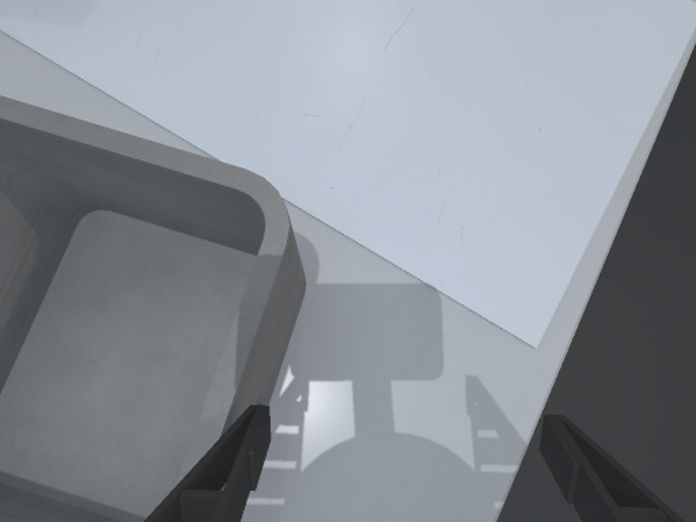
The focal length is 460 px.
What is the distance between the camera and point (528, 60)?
0.745 feet

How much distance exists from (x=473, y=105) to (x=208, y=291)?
0.150 m

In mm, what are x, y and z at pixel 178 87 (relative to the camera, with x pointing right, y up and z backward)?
(-79, 81, -216)

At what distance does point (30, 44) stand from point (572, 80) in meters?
0.261

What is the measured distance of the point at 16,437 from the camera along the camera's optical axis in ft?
0.588

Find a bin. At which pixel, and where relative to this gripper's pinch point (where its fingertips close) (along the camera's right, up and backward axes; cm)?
(128,313), offset (-10.4, 1.6, -8.6)

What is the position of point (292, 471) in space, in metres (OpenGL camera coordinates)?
(-0.022, -0.083, -0.183)

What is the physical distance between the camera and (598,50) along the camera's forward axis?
0.230 metres

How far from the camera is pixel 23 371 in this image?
185mm

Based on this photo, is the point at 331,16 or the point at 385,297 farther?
the point at 331,16

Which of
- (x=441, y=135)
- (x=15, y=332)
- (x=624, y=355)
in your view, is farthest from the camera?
(x=624, y=355)

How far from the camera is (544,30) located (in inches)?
9.11

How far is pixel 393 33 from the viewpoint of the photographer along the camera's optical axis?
22.7cm

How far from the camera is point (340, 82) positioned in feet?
0.723

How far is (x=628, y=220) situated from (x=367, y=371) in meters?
1.190

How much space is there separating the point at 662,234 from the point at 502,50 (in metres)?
1.159

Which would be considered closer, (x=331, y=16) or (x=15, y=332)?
(x=15, y=332)

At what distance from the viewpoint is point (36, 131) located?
0.120 metres
